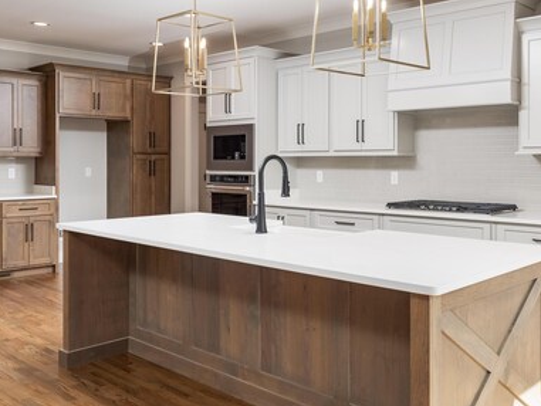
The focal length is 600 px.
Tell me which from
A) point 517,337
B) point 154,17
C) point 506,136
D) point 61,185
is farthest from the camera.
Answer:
point 61,185

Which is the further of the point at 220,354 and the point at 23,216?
the point at 23,216

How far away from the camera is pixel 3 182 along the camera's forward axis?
6.85m

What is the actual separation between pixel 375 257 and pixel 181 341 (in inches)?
65.1

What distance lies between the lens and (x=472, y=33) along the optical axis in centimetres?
424

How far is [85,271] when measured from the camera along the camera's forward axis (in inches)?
147

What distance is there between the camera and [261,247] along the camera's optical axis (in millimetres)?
2604

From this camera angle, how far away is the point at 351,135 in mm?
5281

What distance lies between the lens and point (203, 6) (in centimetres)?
518

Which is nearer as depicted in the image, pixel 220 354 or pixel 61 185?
pixel 220 354

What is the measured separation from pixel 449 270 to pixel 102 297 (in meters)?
2.45

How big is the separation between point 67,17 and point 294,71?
2.21 meters

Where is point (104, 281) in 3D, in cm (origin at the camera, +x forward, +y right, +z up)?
(383, -104, -49)

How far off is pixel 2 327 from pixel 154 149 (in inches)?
129

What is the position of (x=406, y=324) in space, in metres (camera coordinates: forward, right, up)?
(2.40, 0.54, -0.48)

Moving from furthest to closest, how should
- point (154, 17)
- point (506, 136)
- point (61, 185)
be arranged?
point (61, 185) → point (154, 17) → point (506, 136)

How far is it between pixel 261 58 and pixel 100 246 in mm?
2777

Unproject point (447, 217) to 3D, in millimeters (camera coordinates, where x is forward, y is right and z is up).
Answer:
(4210, 1256, -103)

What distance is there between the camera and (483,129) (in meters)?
4.62

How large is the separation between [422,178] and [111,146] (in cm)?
419

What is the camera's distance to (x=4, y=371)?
364cm

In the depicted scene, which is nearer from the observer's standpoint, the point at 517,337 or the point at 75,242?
the point at 517,337

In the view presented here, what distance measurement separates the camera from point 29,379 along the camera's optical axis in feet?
11.5
